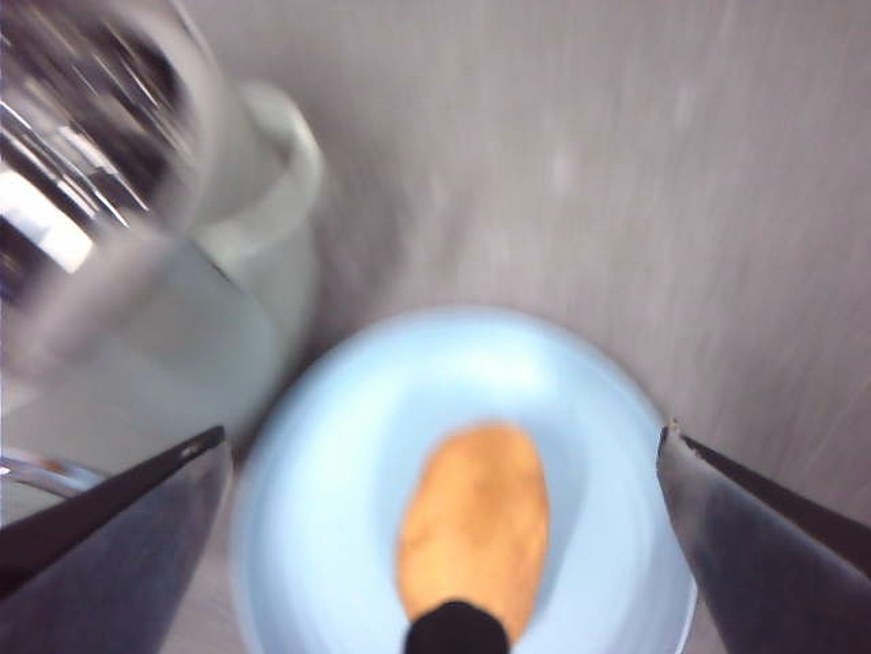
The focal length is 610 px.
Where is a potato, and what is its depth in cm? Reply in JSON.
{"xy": [472, 530], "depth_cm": 23.3}
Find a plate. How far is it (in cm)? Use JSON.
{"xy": [340, 450], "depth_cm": 30.8}
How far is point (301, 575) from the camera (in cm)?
28.3
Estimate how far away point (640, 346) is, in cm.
32.2
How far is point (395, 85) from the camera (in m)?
0.431
